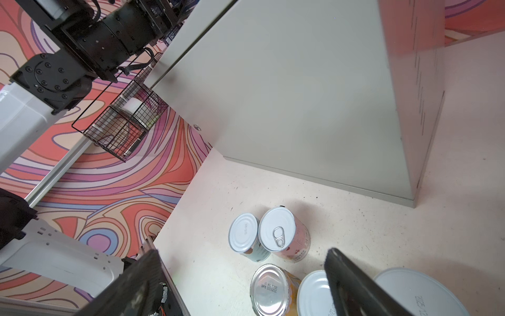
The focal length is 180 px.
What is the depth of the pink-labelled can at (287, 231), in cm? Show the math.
True span ~ 7.0 cm
Edge pixels: (269, 250), (299, 220)
Apparent span = sqrt((299 - 269)**2 + (250 - 220)**2) = 42 px
Depth = focal length * true span / apparent span = 180 * 7.0 / 42 = 30.0 cm
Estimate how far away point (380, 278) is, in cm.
19.7
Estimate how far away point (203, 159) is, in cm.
86.8
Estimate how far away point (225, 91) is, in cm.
29.4
